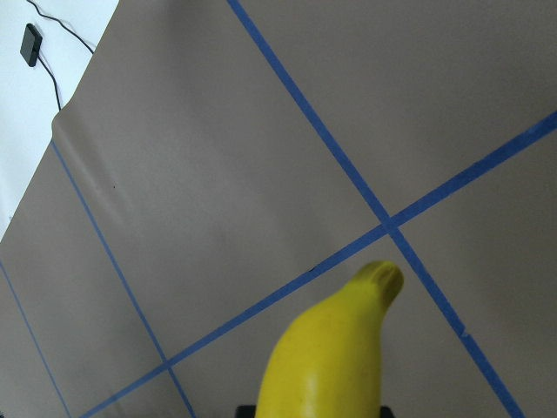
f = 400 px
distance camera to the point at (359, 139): 34.3 cm
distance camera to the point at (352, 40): 33.2 cm
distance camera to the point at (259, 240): 42.9 cm
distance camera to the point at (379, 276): 16.2 cm
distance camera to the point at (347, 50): 33.5 cm
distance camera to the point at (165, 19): 44.9 cm
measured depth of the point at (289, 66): 37.0 cm
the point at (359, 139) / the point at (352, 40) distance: 8.1 cm
